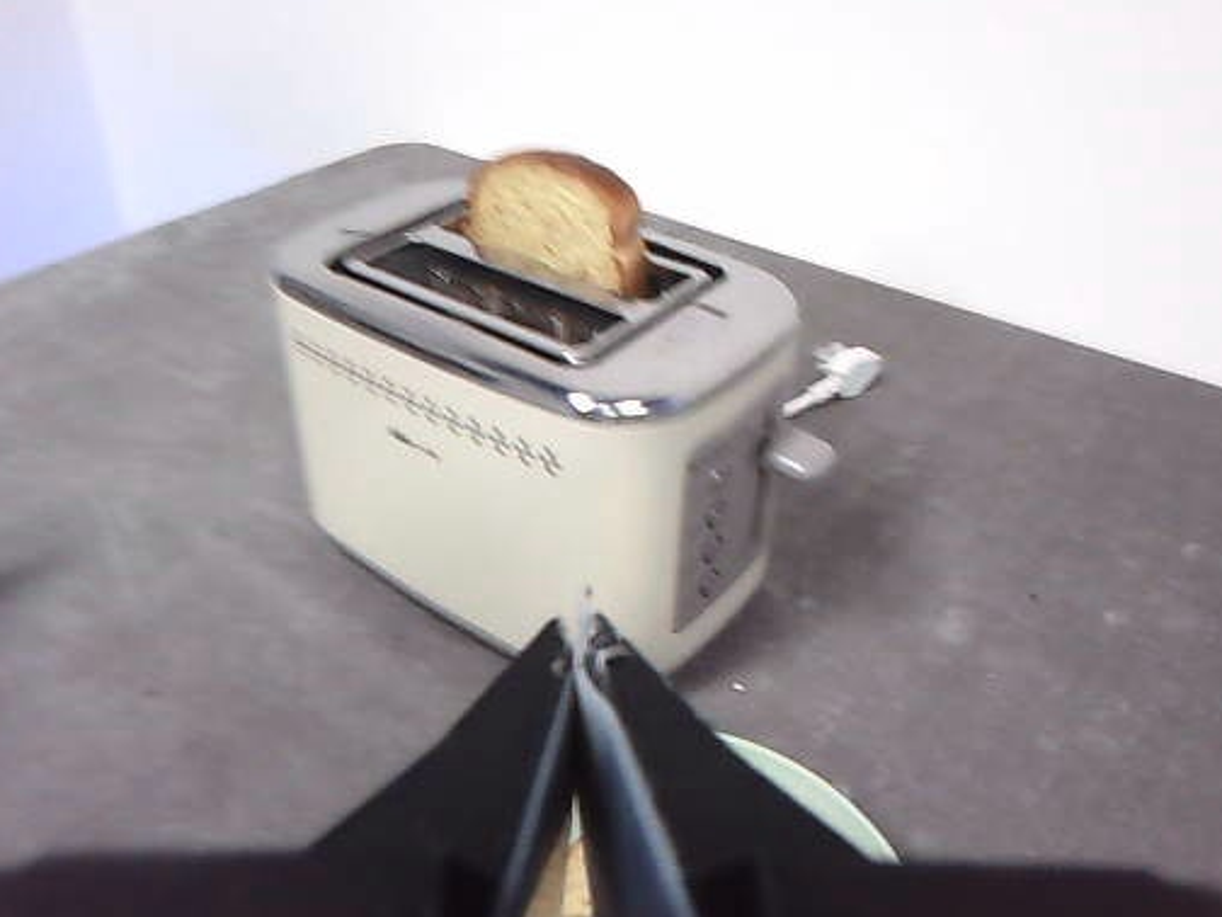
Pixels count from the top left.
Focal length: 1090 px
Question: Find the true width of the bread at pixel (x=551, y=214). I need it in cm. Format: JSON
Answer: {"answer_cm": 5.5}

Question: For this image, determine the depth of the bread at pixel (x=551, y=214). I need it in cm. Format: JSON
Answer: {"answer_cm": 50.7}

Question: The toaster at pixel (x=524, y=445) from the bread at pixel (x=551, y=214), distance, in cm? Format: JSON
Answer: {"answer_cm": 12.1}

